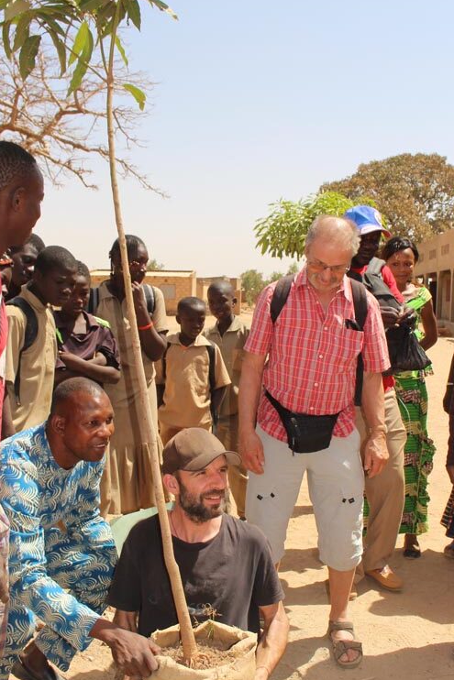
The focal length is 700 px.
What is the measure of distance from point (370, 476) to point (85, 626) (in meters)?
1.61

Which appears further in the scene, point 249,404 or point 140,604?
point 249,404

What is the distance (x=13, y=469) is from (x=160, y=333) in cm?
202

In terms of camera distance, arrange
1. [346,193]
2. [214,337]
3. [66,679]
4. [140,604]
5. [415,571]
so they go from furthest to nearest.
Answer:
[346,193] > [214,337] > [415,571] > [66,679] > [140,604]

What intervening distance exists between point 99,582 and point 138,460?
4.80 feet

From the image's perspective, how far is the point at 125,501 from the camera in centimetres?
436

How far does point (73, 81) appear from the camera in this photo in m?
1.93

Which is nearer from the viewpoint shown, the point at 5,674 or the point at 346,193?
the point at 5,674

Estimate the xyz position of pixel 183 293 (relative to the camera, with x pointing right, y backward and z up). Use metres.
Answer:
(-1.73, -28.40, 1.84)

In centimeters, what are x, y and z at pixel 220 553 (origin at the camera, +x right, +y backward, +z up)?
(-2, -232, -72)

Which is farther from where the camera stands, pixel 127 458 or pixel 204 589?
pixel 127 458

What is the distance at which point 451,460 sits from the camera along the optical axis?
10.9 feet

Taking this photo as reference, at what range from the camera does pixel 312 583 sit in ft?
13.4

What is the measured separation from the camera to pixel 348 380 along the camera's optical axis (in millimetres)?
3266

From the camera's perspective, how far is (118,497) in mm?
4317

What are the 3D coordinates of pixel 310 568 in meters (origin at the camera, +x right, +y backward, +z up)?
(0.52, -4.33, -1.43)

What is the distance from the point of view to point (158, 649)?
211 cm

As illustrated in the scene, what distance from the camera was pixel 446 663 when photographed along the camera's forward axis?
128 inches

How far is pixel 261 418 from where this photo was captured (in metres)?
3.36

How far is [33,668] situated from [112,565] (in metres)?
0.55

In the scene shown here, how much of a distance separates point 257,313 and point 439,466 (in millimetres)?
4014

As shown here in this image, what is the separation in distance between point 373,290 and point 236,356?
1395 millimetres

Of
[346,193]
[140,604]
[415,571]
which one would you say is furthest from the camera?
[346,193]
